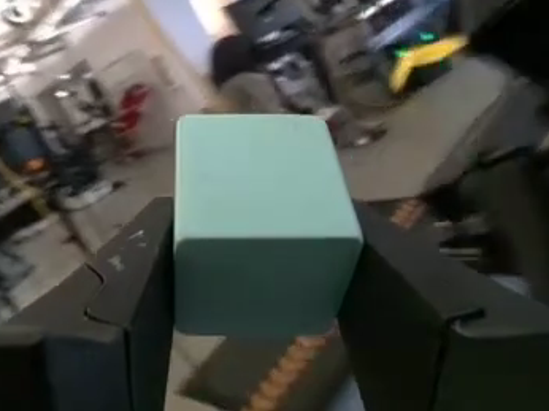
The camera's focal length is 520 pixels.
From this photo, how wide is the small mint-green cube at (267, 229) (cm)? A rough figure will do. 3 centimeters or so.
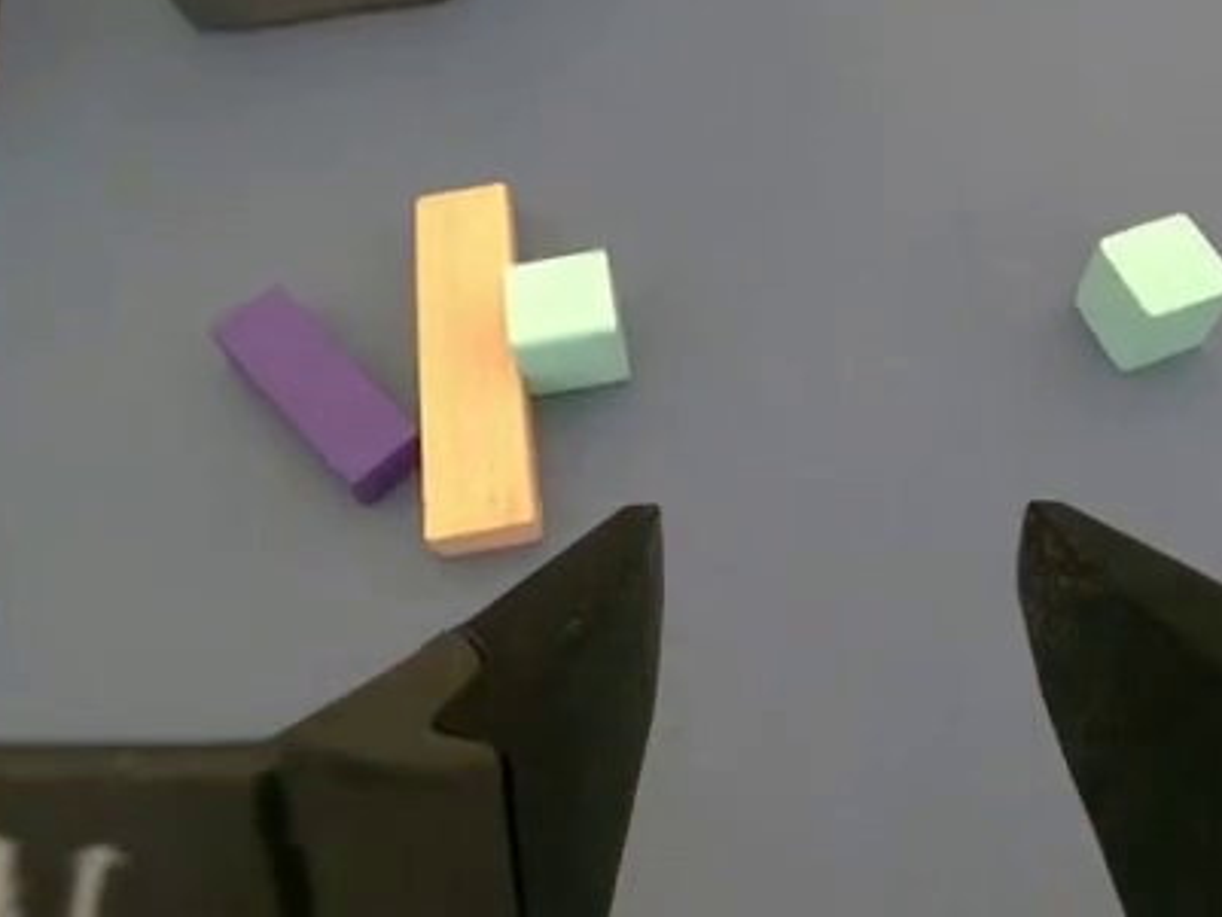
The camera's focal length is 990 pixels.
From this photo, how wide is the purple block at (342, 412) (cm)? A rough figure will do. 2 centimeters or so.
